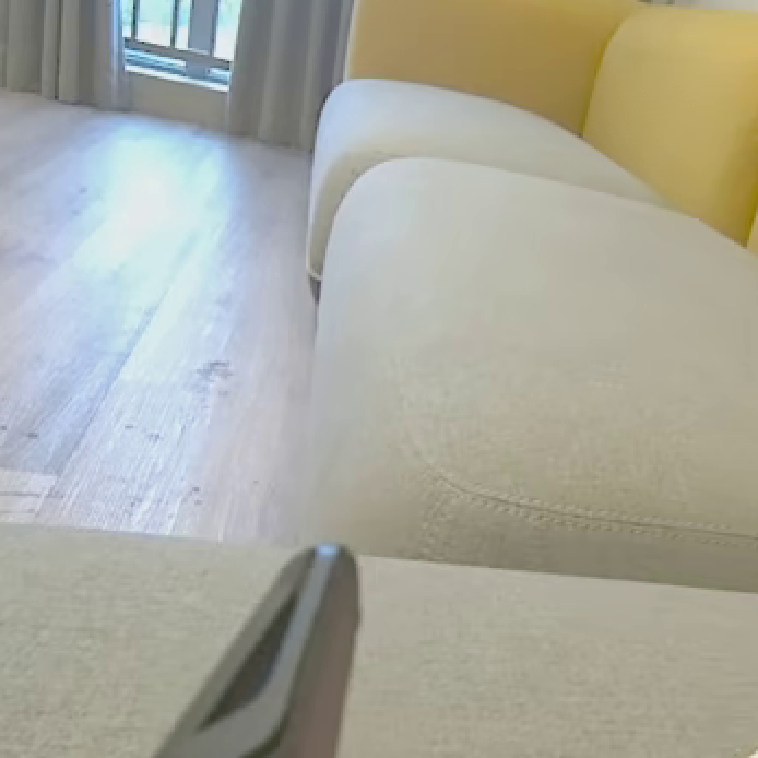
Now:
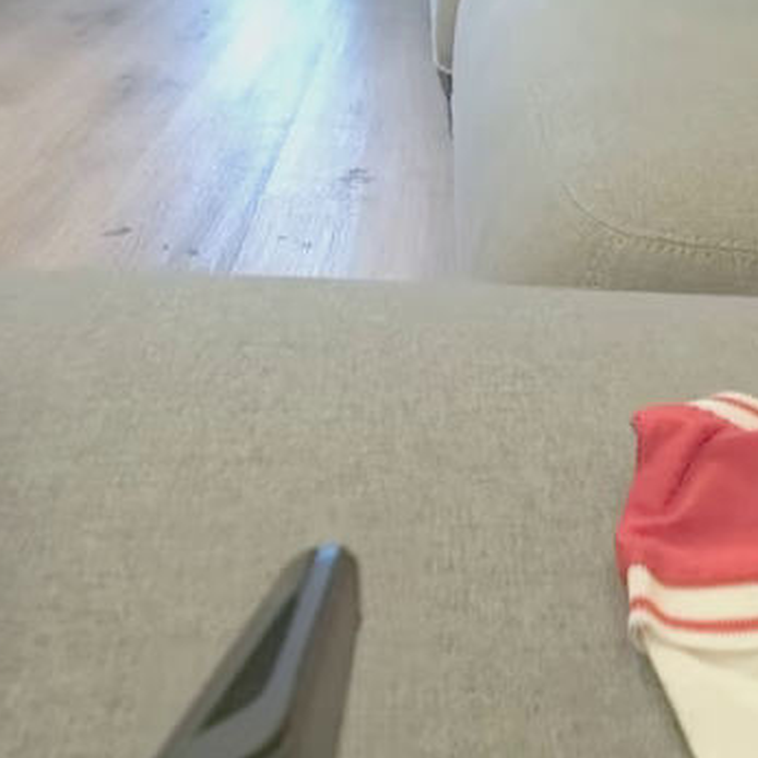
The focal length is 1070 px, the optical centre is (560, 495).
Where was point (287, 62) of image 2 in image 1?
[159, 248]
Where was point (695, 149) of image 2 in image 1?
[536, 411]
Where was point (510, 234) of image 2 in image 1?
[351, 474]
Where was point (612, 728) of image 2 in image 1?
out of view
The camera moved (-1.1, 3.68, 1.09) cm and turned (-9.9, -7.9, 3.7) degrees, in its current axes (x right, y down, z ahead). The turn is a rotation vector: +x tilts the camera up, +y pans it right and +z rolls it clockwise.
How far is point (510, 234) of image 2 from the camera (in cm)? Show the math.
Match in image 1: (351, 474)
Lens distortion: small
Corrected for the turn = (351, 474) rotated by (9.9, 7.9, -3.7) degrees = (492, 297)
Parallax in y = 297 - 234 = 63 px
Pixels from centre = 297 - 495 = -198 px
Depth = (focal length · move down - pixels from centre · move ahead) / parallax = (1070 · 3.68 - (-198) · 1.09) / 63 = (3937.6 - (-215.82)) / 63 = 4153.42 / 63 = 65.9 cm
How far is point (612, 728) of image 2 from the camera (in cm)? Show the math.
Match in image 1: out of view, so can't triangulate
Depth ≈ 19.8 cm
